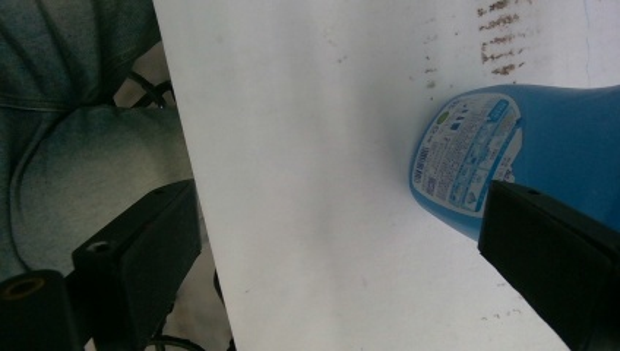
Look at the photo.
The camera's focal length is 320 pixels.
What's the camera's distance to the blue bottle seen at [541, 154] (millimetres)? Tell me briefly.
The blue bottle seen at [541, 154] has a depth from the camera of 129 millimetres.

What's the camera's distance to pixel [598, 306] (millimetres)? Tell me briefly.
Pixel [598, 306] has a depth from the camera of 63 millimetres.

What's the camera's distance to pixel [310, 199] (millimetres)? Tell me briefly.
Pixel [310, 199] has a depth from the camera of 243 millimetres.

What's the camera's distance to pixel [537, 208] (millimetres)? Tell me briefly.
Pixel [537, 208] has a depth from the camera of 78 millimetres.

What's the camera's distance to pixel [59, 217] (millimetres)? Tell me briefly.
Pixel [59, 217] has a depth from the camera of 331 millimetres.

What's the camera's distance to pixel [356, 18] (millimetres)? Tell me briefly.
Pixel [356, 18] has a depth from the camera of 221 millimetres.

